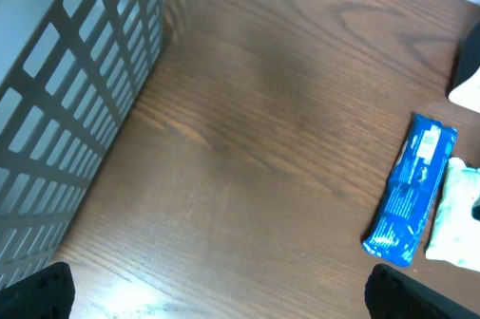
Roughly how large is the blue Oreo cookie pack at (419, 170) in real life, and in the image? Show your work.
Actual size ≈ 18.3 cm
Edge pixels: (384, 258), (439, 122)
Apparent size = √((439 - 384)² + (258 - 122)²) = 147 px
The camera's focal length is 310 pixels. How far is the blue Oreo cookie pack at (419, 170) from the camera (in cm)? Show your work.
Depth = focal length × actual size / apparent size = 310 × 18.3 / 147 = 38.6 cm
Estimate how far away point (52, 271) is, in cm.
8.9
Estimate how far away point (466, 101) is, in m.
0.414
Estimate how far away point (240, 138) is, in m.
0.391
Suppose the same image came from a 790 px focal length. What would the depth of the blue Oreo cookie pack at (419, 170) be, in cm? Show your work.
Depth = focal length × actual size / apparent size = 790 × 18.3 / 147 = 98.3 cm
